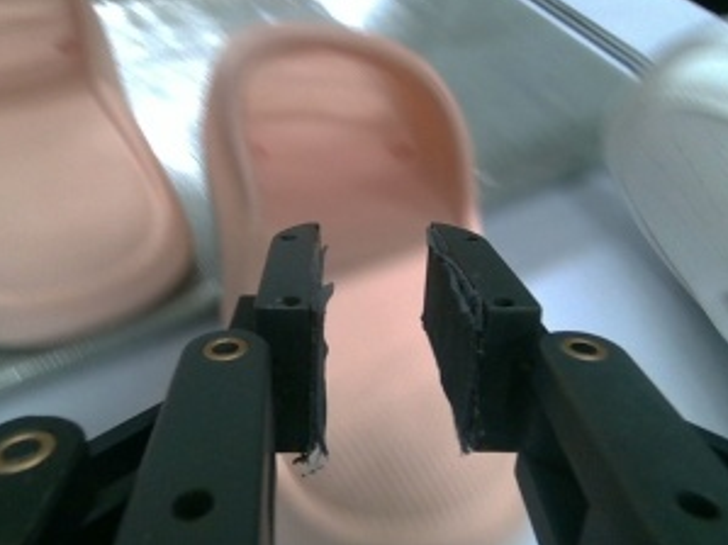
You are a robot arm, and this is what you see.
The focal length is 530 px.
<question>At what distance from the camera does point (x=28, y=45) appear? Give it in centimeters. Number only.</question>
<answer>25.3</answer>
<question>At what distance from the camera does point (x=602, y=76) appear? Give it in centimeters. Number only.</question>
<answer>36.7</answer>
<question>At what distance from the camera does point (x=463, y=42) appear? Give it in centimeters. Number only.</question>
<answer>36.4</answer>
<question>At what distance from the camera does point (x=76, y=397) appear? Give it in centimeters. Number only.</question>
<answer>17.3</answer>
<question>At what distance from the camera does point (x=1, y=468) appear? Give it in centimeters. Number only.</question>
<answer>5.5</answer>
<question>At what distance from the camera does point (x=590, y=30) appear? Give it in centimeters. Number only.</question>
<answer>40.9</answer>
